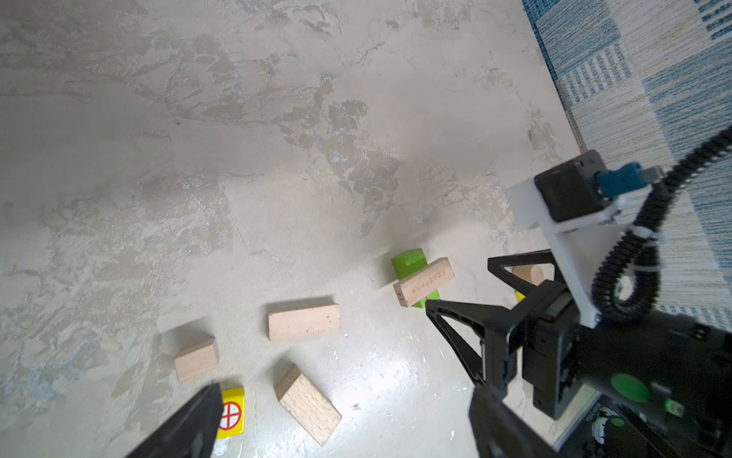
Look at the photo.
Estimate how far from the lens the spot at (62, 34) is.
22.8 cm
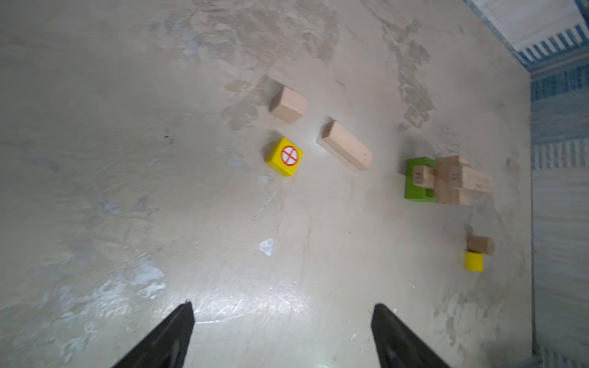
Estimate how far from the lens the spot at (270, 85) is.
23.9 cm
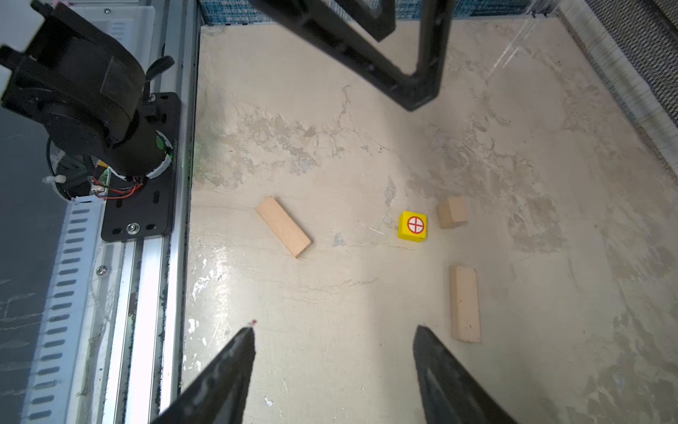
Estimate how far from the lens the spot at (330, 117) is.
36.0 cm
